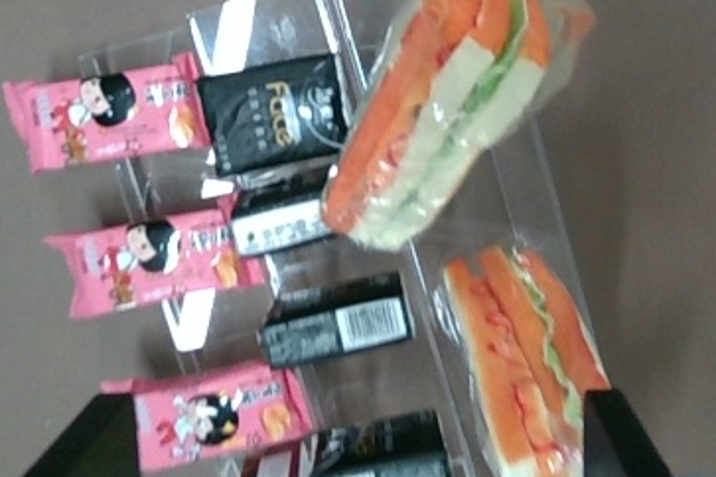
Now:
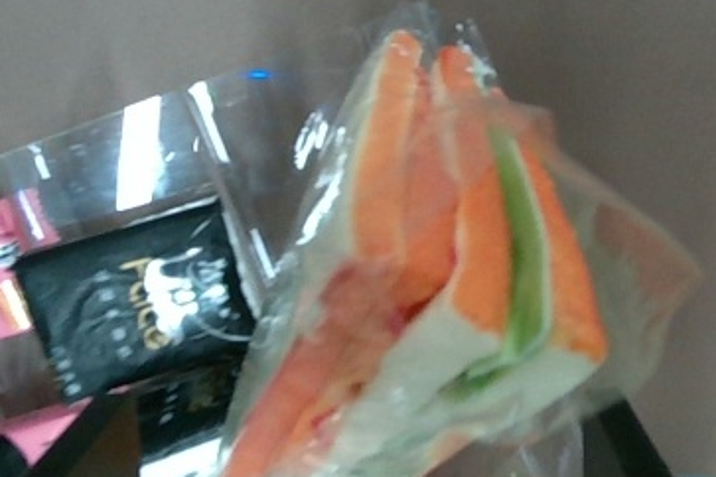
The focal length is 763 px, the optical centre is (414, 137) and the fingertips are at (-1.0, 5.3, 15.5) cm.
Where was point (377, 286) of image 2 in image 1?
[432, 29]
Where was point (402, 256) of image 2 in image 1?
[446, 11]
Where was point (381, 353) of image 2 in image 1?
[432, 79]
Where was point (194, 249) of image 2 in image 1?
[313, 79]
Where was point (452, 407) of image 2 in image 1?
[469, 118]
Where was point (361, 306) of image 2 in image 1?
[425, 48]
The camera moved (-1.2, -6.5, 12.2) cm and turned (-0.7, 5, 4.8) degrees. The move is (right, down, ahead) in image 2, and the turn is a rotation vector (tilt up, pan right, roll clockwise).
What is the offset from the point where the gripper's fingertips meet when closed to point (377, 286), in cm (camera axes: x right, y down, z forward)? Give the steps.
In image 1: (432, 29)
Lens distortion: small
With the camera's turn undone = (432, 29) rotated by (0.7, -5, -4.8) degrees = (356, 21)
Disparity in y = 21 − 286 = -265 px
Pixels from centre = 21 − 137 = -116 px
Depth = (focal length × move down − pixels from centre × move ahead) ÷ disparity = (763 × (-6.5) − (-116) × 12.2) ÷ (-265) = (-4959.5 − (-1415.2)) ÷ (-265) = -3544.3 ÷ (-265) = 13.4 cm
Right of the camera = (x − centre x) × depth ÷ focal length = (377 − 414) × 13.4 ÷ 763 = -0.6 cm
Down from the camera = (y − centre y) × depth ÷ focal length = (286 − 137) × 13.4 ÷ 763 = 2.6 cm
Offset = (right, down, depth) − fingertips = (-0.6, 2.6, 13.4) − (-1.0, 5.3, 15.5) = (0.4, -2.7, -2.1) cm
Would the fingertips close on that exact spot? no
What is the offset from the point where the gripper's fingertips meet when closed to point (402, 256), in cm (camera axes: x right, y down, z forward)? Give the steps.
In image 1: (446, 11)
Lens distortion: small
With the camera's turn undone = (446, 11) rotated by (0.7, -5, -4.8) degrees = (368, 2)
Disparity in y = 2 − 256 = -254 px
Pixels from centre = 2 − 137 = -135 px
Depth = (focal length × move down − pixels from centre × move ahead) ÷ disparity = (763 × (-6.5) − (-135) × 12.2) ÷ (-254) = (-4959.5 − (-1647)) ÷ (-254) = -3312.5 ÷ (-254) = 13.0 cm
Right of the camera = (x − centre x) × depth ÷ focal length = (402 − 414) × 13.0 ÷ 763 = -0.2 cm
Down from the camera = (y − centre y) × depth ÷ focal length = (256 − 137) × 13.0 ÷ 763 = 2.0 cm
Offset = (right, down, depth) − fingertips = (-0.2, 2.0, 13.0) − (-1.0, 5.3, 15.5) = (0.8, -3.3, -2.5) cm
Would the fingertips close on that exact spot? no
